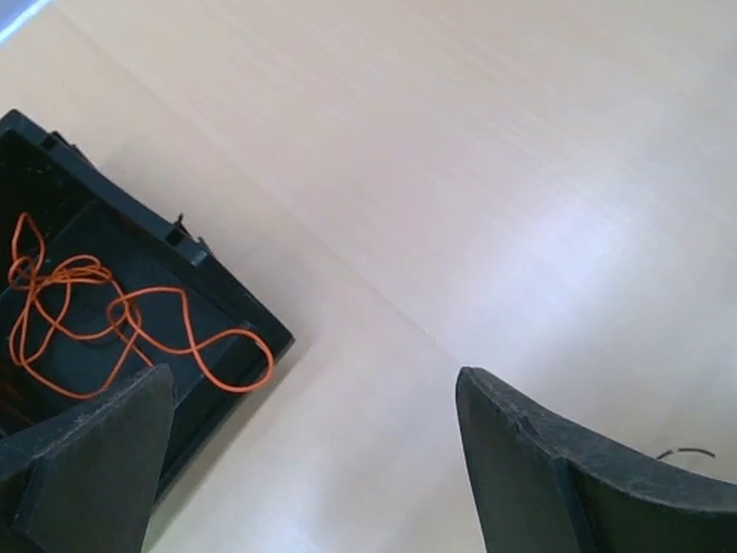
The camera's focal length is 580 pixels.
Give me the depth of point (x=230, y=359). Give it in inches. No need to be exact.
11 inches or so.
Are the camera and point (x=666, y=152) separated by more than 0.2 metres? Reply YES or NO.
YES
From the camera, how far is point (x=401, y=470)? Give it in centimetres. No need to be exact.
Roughly 29 centimetres.
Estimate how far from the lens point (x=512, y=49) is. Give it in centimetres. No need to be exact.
Looks like 36 centimetres.
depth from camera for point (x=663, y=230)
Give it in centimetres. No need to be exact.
It's 31 centimetres away.
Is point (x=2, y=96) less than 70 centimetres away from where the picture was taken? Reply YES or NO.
YES
